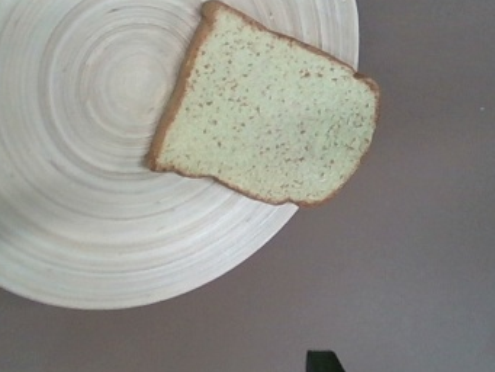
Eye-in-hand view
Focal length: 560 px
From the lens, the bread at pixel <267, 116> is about 370 mm away.
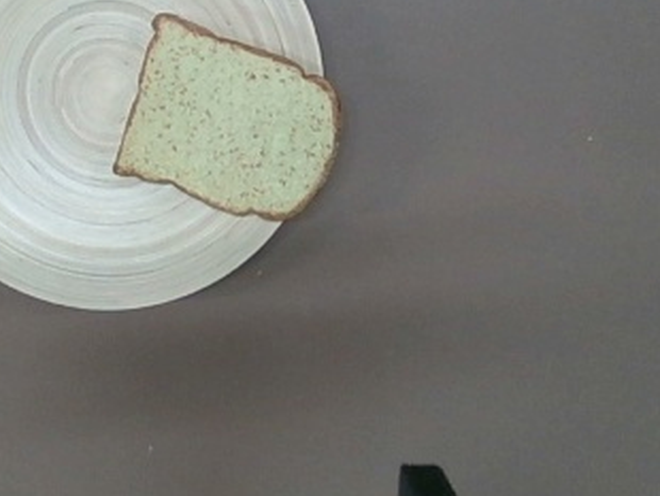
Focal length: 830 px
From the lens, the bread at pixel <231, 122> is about 545 mm away.
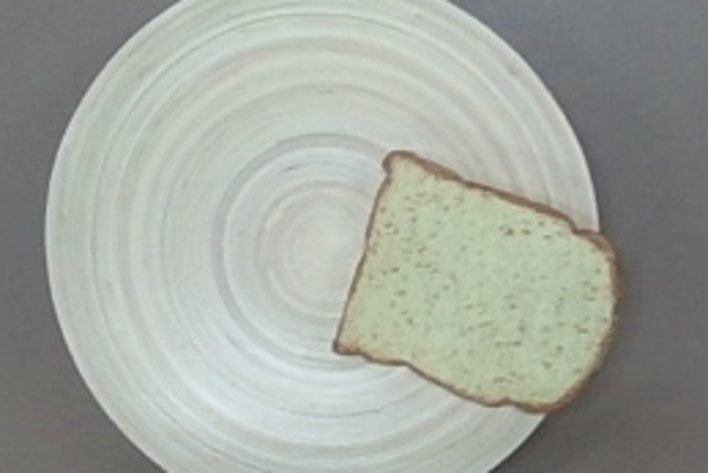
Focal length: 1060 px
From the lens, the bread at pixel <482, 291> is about 556 mm away.
